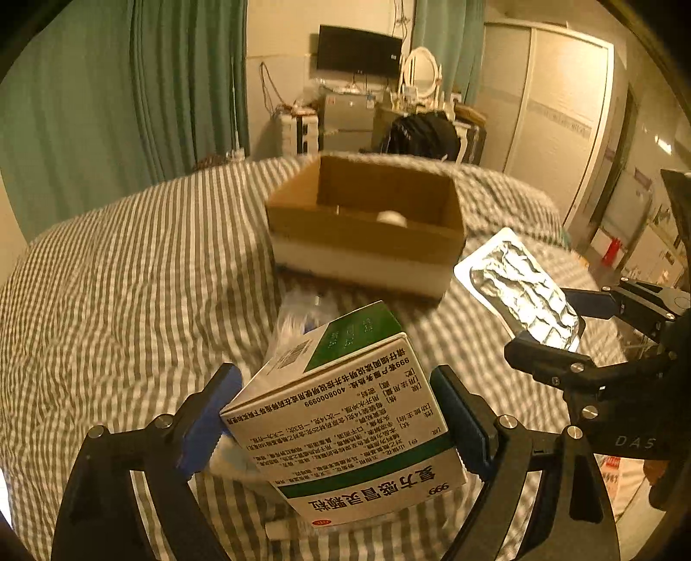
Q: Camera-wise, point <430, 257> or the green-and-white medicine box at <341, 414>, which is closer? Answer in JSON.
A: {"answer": "green-and-white medicine box at <341, 414>"}
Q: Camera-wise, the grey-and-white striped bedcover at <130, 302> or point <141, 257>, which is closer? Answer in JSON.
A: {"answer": "grey-and-white striped bedcover at <130, 302>"}
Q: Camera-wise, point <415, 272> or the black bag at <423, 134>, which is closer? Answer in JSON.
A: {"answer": "point <415, 272>"}
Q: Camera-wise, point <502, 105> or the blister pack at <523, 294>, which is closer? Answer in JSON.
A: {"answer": "blister pack at <523, 294>"}
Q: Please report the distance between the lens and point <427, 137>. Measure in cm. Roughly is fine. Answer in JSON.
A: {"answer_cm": 115}
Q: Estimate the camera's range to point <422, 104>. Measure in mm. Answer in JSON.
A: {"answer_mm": 1803}
